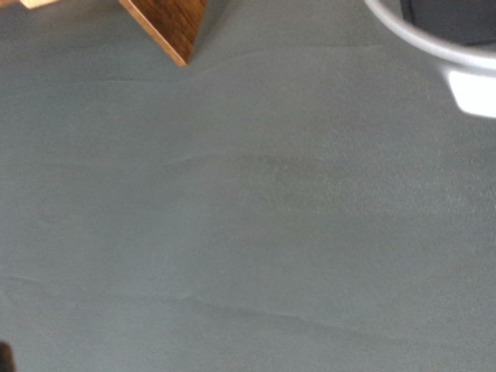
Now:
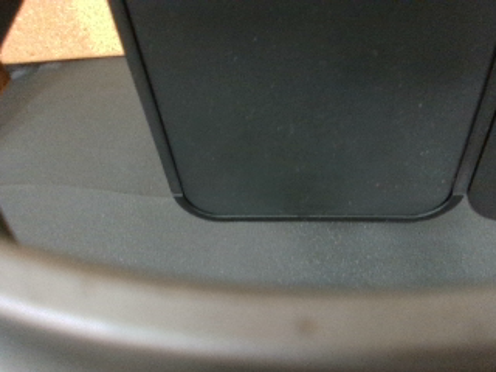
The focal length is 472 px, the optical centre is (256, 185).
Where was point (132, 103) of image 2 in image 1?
out of view
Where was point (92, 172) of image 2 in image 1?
[306, 33]
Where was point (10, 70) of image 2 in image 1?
out of view
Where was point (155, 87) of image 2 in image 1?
out of view
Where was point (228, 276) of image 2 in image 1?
[433, 99]
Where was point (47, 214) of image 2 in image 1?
[280, 71]
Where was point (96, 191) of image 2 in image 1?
[313, 48]
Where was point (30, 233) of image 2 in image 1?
[271, 86]
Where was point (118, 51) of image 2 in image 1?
out of view
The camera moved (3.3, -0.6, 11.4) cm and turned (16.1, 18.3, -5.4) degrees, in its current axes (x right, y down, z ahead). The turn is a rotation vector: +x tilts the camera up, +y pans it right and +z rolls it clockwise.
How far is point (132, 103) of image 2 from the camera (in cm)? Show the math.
In image 1: out of view, so can't triangulate
Depth by eye ≈ 45.3 cm
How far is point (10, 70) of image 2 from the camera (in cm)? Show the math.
In image 1: out of view, so can't triangulate
Depth by eye ≈ 54.1 cm
